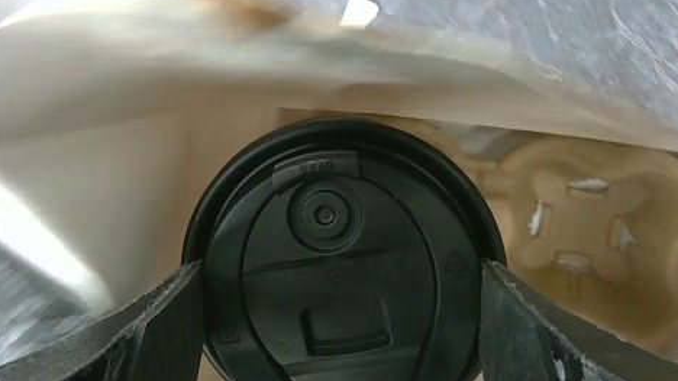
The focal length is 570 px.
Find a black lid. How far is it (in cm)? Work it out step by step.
Pixel: (344, 236)
Endpoints: (185, 242), (478, 309)
Span in pixels = sqrt((478 - 185)**2 + (309 - 242)**2) = 301 px
Real span ~ 7.7 cm
Depth = focal length * real span / span in pixels = 570 * 7.7 / 301 = 14.6 cm
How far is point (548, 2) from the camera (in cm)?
34.0
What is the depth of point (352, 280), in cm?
14.6
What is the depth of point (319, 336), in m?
0.14
